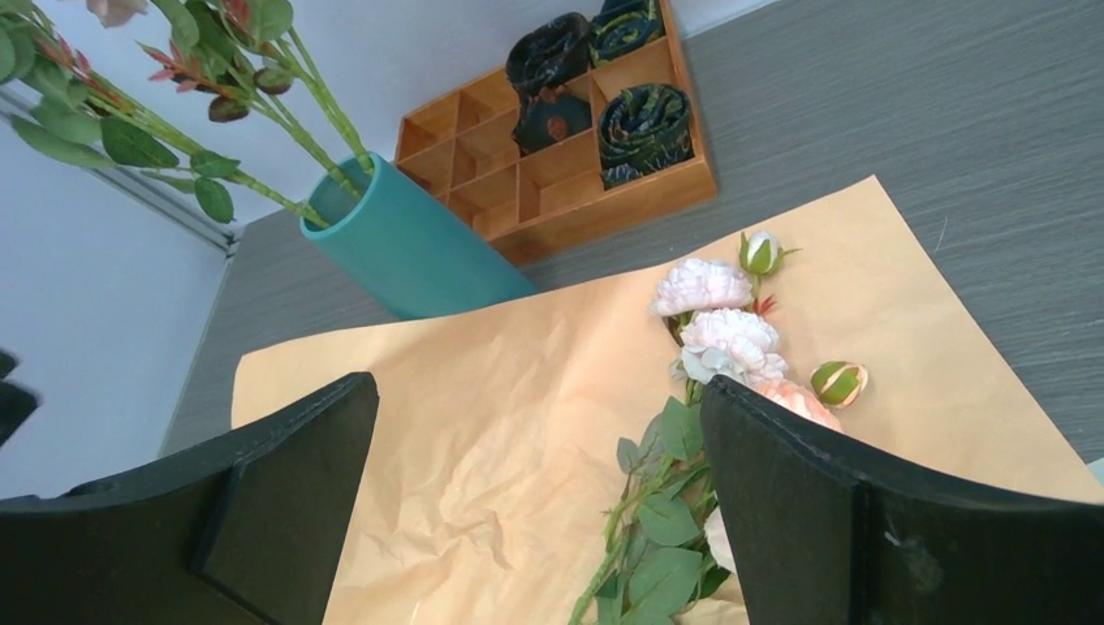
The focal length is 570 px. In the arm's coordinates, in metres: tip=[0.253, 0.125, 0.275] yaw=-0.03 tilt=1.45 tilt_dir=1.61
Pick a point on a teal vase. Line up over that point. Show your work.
Teal vase: pixel (396, 240)
Spot straight below the gripper: (745, 547)
Offset right in the picture ≈ -0.148 m
Offset up in the picture ≈ 0.171 m
Picture right, in the arm's axes = (cos(yaw), sin(yaw)) = (cos(-0.03), sin(-0.03)) = (1.000, -0.030)
Picture up, in the arm's axes = (-sin(yaw), cos(yaw)) = (0.030, 1.000)
Move = offset right * picture right + offset up * picture up = -0.148 * (1.000, -0.030) + 0.171 * (0.030, 1.000) = (-0.143, 0.175) m
Goal = tip + move = (0.253, 0.125) + (-0.143, 0.175) = (0.110, 0.300) m
Distance to move = sqrt((-0.143)^2 + 0.175^2) = 0.226 m
Lined up before moving (within 0.02 m)? 0.226 >= 0.02, so no
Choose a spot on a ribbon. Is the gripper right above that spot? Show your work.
Ribbon: pixel (646, 146)
Spot straight below the gripper: (745, 547)
Offset right in the picture ≈ -0.008 m
Offset up in the picture ≈ 0.298 m
Picture right, in the arm's axes = (cos(yaw), sin(yaw)) = (cos(-0.03), sin(-0.03)) = (1.000, -0.030)
Picture up, in the arm's axes = (-sin(yaw), cos(yaw)) = (0.030, 1.000)
Move = offset right * picture right + offset up * picture up = -0.008 * (1.000, -0.030) + 0.298 * (0.030, 1.000) = (0.001, 0.298) m
Goal = tip + move = (0.253, 0.125) + (0.001, 0.298) = (0.254, 0.423) m
Distance to move = sqrt(0.001^2 + 0.298^2) = 0.298 m
Lined up (within 0.02 m)? 0.298 >= 0.02, so no
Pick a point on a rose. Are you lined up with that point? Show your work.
Rose: pixel (707, 285)
Spot straight below the gripper: (745, 547)
Offset right in the picture ≈ 0.015 m, after correcting for the viewing angle (in raw pixels, the point is left of the landing spot)
Offset up in the picture ≈ 0.163 m
Picture right, in the arm's axes = (cos(yaw), sin(yaw)) = (cos(-0.03), sin(-0.03)) = (1.000, -0.030)
Picture up, in the arm's axes = (-sin(yaw), cos(yaw)) = (0.030, 1.000)
Move = offset right * picture right + offset up * picture up = 0.015 * (1.000, -0.030) + 0.163 * (0.030, 1.000) = (0.020, 0.163) m
Goal = tip + move = (0.253, 0.125) + (0.020, 0.163) = (0.273, 0.288) m
Distance to move = sqrt(0.020^2 + 0.163^2) = 0.164 m
Lined up (within 0.02 m)? 0.164 >= 0.02, so no
